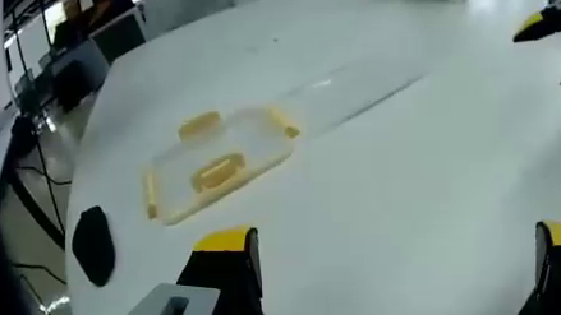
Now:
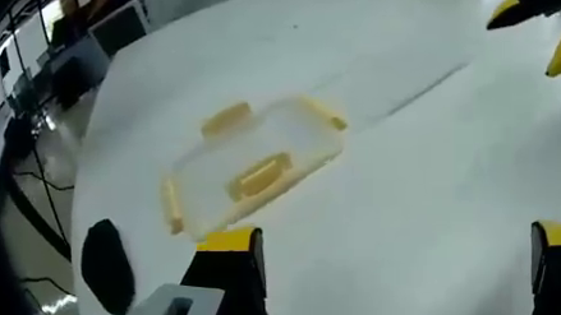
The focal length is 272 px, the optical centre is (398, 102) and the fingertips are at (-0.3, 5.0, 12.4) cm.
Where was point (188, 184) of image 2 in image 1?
[165, 177]
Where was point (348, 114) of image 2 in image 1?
[304, 122]
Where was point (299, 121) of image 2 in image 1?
[259, 129]
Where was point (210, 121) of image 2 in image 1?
[185, 125]
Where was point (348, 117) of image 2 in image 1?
[301, 126]
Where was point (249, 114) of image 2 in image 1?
[219, 121]
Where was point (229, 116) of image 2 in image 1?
[202, 122]
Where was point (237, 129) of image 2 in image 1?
[209, 133]
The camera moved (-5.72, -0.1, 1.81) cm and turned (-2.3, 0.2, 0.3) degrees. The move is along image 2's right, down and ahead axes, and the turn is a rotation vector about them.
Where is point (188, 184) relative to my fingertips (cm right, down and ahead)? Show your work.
Same point in image 1: (165, 177)
Lens distortion: too large to triangulate
Depth ≈ 19.7 cm
Right of the camera ≈ -20.3 cm
Down from the camera ≈ 7.9 cm
Offset = (right, down, depth) - fingertips = (-20.3, 7.9, 19.7) - (-0.3, 5.0, 12.4) = (-20.0, 2.9, 7.3) cm
Between the fingers? no
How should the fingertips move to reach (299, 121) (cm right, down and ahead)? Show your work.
Same point in image 1: (259, 129)
Lens distortion: too large to triangulate
Depth ≈ 27.2 cm
Right of the camera ≈ -10.3 cm
Down from the camera ≈ 2.0 cm
Offset = (right, down, depth) - fingertips = (-10.3, 2.0, 27.2) - (-0.3, 5.0, 12.4) = (-10.0, -3.0, 14.8) cm
Between the fingers? no
